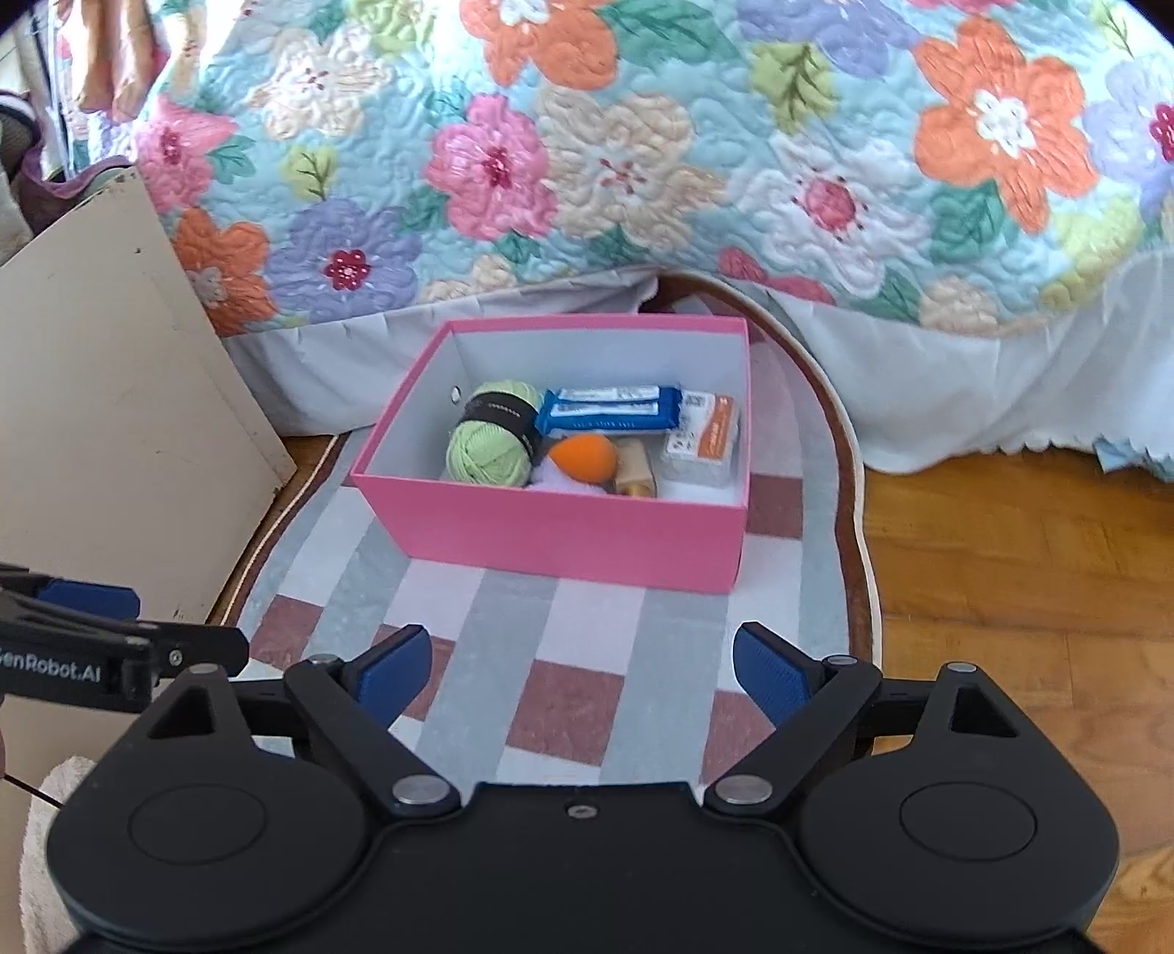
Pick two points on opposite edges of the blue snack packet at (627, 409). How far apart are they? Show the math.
True size: about 12.3 cm
Opposite edges: (538, 411), (680, 409)
Apparent size = sqrt((680 - 538)^2 + (411 - 409)^2) = 142 px
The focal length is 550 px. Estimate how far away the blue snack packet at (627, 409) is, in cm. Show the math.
Depth = focal length * true size / apparent size = 550 * 12.3 / 142 = 47.6 cm
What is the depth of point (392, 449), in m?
0.431
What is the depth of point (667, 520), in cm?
33.6
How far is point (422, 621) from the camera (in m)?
0.419
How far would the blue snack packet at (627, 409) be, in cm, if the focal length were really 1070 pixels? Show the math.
Depth = focal length * true size / apparent size = 1070 * 12.3 / 142 = 92.7 cm
